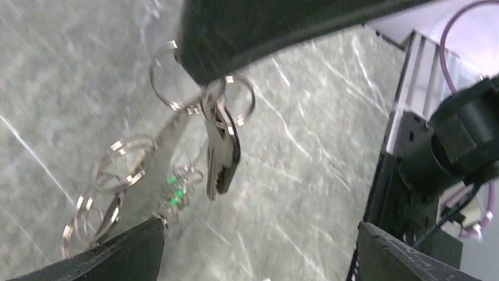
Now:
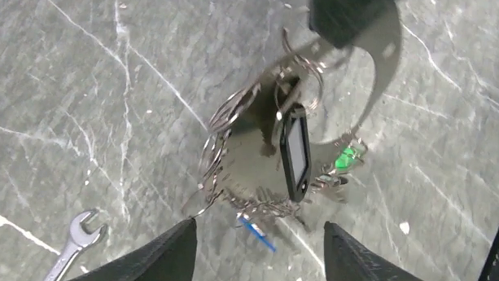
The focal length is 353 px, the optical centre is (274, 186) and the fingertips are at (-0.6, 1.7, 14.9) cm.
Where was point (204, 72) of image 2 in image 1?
[55, 113]
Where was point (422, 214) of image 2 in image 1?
[282, 270]
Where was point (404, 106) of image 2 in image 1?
[265, 169]
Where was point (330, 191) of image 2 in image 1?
[194, 249]
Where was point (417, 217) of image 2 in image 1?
[278, 274]
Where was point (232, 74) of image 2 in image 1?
[89, 120]
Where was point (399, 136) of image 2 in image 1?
[261, 196]
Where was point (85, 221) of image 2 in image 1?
out of view
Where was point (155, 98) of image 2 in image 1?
out of view
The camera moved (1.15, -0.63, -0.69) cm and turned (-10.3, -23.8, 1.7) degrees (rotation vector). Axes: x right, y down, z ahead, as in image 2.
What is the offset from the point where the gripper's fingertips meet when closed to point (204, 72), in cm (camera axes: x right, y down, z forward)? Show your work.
In image 1: (55, 113)
Lens distortion: small, but the shift is too small to rely on once the turn is undone
Estimated depth ≈ 36.8 cm
Right of the camera = (x - centre x) · depth / focal length = (204 - 274) · 36.8 / 353 = -7.3 cm
Down from the camera = (y - centre y) · depth / focal length = (72 - 186) · 36.8 / 353 = -11.9 cm
From the fingertips = (right, down, depth) - fingertips = (-7.3, -11.9, 36.8) - (-0.6, 1.7, 14.9) = (-6.7, -13.6, 21.9) cm
Would closing now pinch that exact spot? no
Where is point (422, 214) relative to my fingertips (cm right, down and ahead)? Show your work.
In image 1: (282, 270)
Lens distortion: small
Without the rotation = (282, 270) rotated by (10.3, 23.8, -1.7) degrees = (439, 207)
Disparity in x = 439 - 422 = 17 px
Pixels from centre = 439 - 274 = 165 px
Depth = (focal length · move right - pixels from centre · move ahead) / disparity = (353 · 1.15 - 165 · (-0.69)) / 17 = (405.95 - (-113.85)) / 17 = 519.8 / 17 = 30.6 cm
Right of the camera = (x - centre x) · depth / focal length = (422 - 274) · 30.6 / 353 = 12.8 cm
Down from the camera = (y - centre y) · depth / focal length = (214 - 186) · 30.6 / 353 = 2.4 cm
From the fingertips = (right, down, depth) - fingertips = (12.8, 2.4, 30.6) - (-0.6, 1.7, 14.9) = (13.4, 0.7, 15.7) cm
Would closing now pinch that exact spot? no
